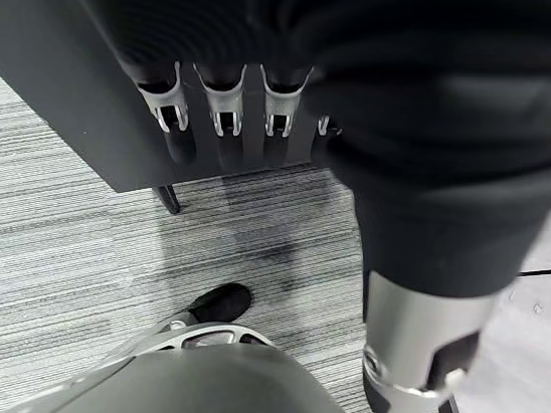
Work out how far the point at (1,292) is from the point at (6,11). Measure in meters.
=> 0.625 m
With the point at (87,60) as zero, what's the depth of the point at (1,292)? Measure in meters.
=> 0.376 m
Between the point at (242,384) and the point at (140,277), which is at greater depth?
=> the point at (140,277)
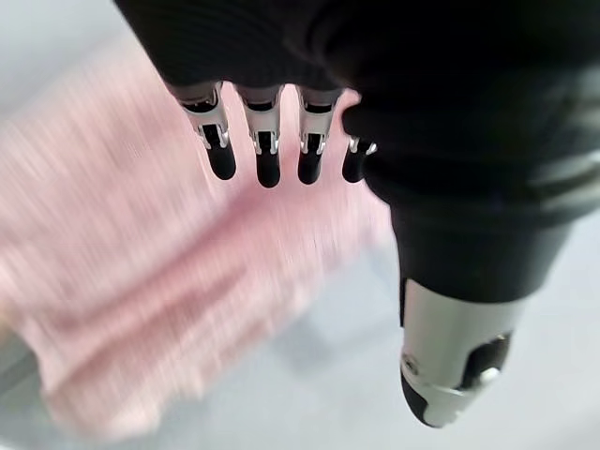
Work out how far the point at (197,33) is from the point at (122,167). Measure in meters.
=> 0.235 m
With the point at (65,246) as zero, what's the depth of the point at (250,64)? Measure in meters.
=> -0.183 m
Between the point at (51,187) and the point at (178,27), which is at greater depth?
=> the point at (51,187)
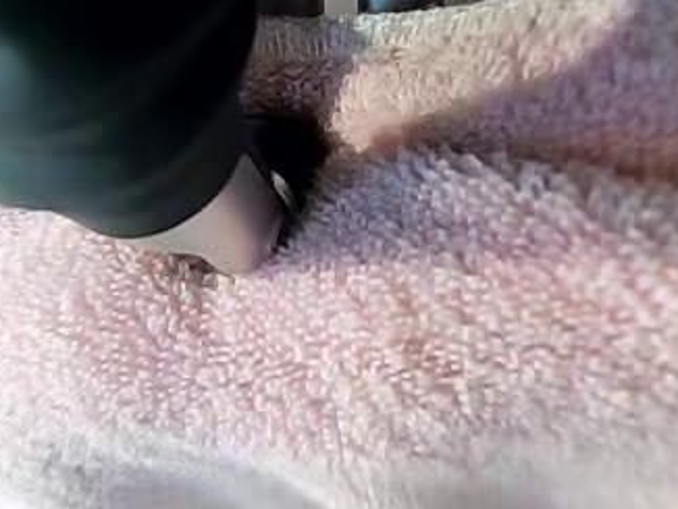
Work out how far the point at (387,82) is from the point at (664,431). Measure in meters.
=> 0.072 m
